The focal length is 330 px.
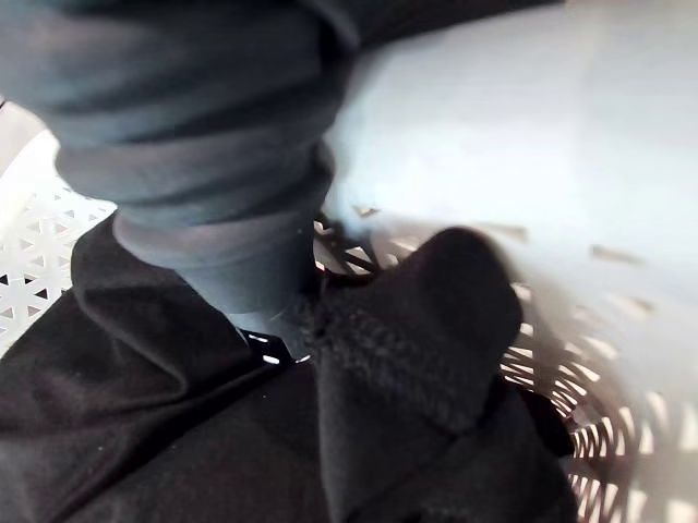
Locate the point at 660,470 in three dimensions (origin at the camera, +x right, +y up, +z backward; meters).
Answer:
(0.087, -0.054, -0.087)

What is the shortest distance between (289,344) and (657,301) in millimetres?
84

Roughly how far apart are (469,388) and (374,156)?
6.0cm

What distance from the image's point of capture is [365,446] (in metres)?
0.071

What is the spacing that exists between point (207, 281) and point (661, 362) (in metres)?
0.108

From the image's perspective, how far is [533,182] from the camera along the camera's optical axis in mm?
56

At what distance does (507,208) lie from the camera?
0.070 m

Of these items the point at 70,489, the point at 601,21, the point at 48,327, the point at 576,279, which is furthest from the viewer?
the point at 48,327

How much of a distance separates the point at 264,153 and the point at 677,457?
4.75 inches

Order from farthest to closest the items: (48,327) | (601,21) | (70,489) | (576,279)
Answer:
(48,327) > (70,489) > (576,279) > (601,21)

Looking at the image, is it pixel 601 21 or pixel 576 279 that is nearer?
pixel 601 21

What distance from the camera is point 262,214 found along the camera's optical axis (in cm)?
7.6

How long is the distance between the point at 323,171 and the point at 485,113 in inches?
1.50

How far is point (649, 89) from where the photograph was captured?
0.041 metres

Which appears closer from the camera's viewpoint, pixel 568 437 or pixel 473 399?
pixel 473 399

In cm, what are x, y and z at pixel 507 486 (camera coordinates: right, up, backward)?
(3.5, -4.5, -6.9)

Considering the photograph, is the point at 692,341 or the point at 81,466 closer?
the point at 692,341

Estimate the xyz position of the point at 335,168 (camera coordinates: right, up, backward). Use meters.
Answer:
(-0.001, 0.028, -0.088)

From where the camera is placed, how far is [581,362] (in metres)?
0.098

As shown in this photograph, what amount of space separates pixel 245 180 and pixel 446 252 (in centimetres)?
4.9

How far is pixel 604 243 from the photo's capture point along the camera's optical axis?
53 mm

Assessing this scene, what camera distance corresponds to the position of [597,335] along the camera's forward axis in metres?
0.079

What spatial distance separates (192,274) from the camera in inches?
3.21
